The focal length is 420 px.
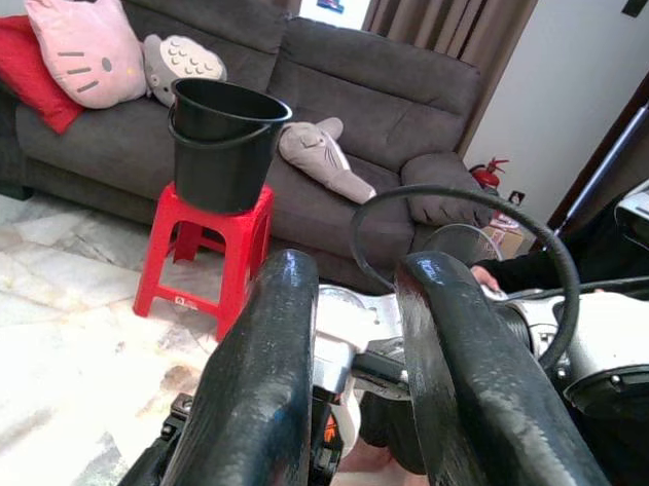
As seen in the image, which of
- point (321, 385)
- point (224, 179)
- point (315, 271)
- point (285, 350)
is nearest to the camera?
point (285, 350)

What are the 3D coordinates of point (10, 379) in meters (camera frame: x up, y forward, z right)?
(-0.300, 0.912, -0.688)

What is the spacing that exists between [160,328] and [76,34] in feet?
2.85

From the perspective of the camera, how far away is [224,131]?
2.892 feet

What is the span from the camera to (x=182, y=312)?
4.036 ft

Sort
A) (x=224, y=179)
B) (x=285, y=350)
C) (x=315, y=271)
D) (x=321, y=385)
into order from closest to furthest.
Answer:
(x=285, y=350), (x=315, y=271), (x=321, y=385), (x=224, y=179)

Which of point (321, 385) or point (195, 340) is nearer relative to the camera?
point (321, 385)

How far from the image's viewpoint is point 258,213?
113.9 cm

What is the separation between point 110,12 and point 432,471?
1553 millimetres

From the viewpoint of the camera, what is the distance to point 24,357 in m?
0.96

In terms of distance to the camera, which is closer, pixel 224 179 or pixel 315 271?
pixel 315 271

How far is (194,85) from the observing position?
0.95m

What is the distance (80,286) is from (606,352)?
1255 millimetres

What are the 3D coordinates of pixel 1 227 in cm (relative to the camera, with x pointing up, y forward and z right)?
(4.6, 122.3, -95.1)

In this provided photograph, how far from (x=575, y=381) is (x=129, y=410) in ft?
3.18

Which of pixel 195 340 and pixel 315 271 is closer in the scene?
pixel 315 271

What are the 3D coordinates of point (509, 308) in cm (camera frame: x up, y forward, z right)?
(-4.4, 27.7, 12.4)

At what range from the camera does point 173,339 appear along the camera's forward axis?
1.14 meters

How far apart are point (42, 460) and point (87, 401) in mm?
135

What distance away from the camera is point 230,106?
1011mm

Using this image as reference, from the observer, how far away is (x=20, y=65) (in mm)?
1148

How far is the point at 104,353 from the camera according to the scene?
1.03m

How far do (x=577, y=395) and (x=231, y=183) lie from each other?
2.836 feet
